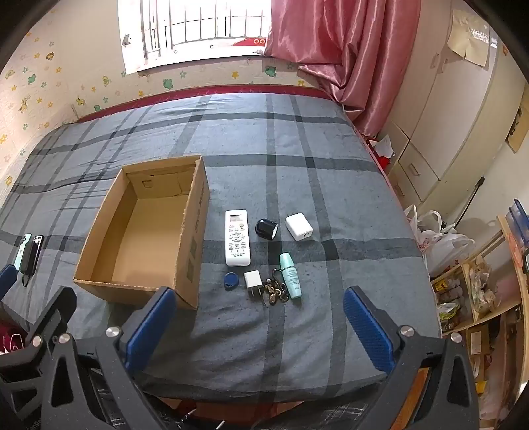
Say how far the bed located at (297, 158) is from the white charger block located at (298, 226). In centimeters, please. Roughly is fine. About 27 centimeters.
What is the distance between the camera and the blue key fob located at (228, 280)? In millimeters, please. About 369 millimeters.
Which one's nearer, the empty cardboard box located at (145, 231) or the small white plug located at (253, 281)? The small white plug.
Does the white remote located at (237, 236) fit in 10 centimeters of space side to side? Yes.
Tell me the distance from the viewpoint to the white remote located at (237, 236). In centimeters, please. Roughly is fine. About 41 centimeters.
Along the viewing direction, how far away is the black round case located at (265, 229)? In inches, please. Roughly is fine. About 16 inches.
